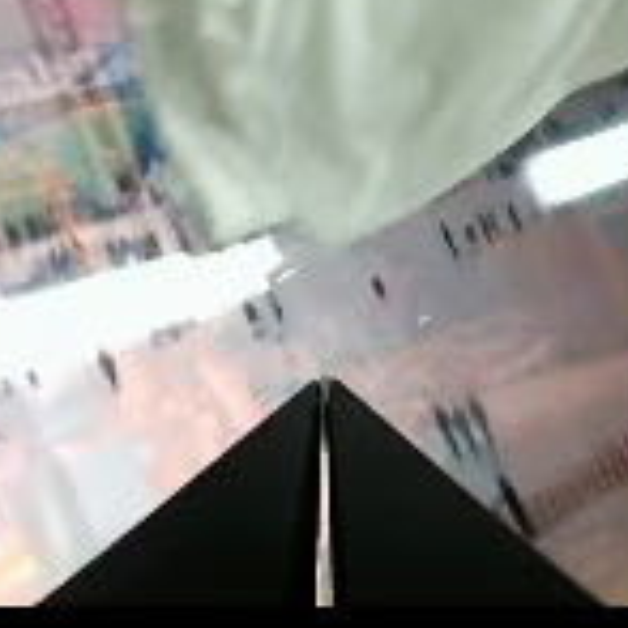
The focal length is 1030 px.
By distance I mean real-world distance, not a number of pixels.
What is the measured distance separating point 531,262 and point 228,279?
21.9 centimetres

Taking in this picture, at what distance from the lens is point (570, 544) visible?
636 mm

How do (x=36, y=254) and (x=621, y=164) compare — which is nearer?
(x=36, y=254)

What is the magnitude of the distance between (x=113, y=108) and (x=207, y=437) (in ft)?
0.615

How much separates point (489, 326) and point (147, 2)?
28.6 centimetres

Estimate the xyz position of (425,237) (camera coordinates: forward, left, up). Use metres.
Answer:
(0.640, -0.069, 0.048)

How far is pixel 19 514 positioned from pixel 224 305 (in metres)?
0.154

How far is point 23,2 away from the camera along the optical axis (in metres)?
0.553

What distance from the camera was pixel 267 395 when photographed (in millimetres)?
563

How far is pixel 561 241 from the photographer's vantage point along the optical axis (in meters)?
0.693

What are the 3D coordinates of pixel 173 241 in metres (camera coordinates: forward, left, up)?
(0.560, 0.077, 0.040)

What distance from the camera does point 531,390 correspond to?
2.129 feet

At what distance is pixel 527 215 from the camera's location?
0.684 m

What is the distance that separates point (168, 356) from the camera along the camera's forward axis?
54.2 centimetres

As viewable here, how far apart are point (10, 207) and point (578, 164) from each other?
1.303 ft

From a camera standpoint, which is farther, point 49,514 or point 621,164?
point 621,164

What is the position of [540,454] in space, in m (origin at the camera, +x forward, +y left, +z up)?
(0.640, -0.140, -0.087)

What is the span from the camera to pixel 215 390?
0.549 m

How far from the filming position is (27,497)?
0.491 metres

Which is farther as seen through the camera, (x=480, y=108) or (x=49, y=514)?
(x=480, y=108)

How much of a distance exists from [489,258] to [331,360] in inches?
5.55
